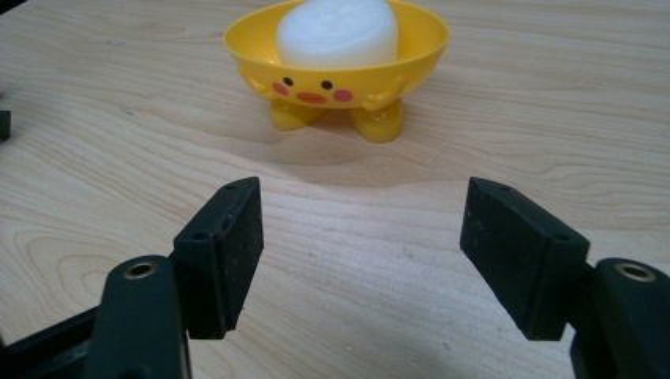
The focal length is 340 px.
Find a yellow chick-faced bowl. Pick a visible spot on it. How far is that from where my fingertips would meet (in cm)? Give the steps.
Where the fingertips would meet: pixel (361, 215), depth: about 11.2 cm
Yellow chick-faced bowl: pixel (361, 84), depth: about 16.6 cm
Ahead = object depth - fingertip depth = 16.6 - 11.2 = 5.4 cm
Right of the fingertips: about 0.4 cm
Down from the fingertips: about -6.0 cm
Straight-line distance = sqrt(ahead^2 + right^2 + down^2) = sqrt(5.4^2 + 0.4^2 + (-6.0)^2) = 8.1 cm
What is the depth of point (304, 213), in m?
0.183
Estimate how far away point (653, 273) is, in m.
0.065
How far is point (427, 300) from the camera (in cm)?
14.7
